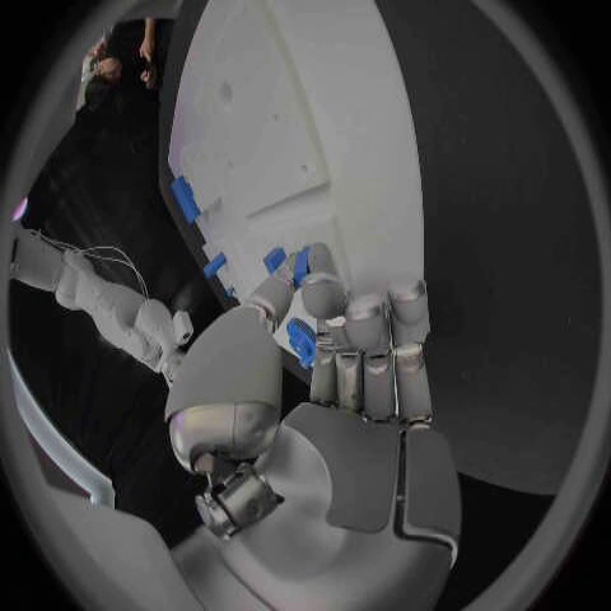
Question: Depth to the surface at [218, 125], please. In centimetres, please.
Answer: 10.7

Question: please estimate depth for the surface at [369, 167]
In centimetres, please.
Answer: 7.5

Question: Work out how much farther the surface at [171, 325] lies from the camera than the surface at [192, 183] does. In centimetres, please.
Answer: 10.5

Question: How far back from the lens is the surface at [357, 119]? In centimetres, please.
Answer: 6.4

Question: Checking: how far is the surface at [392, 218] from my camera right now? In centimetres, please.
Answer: 8.3

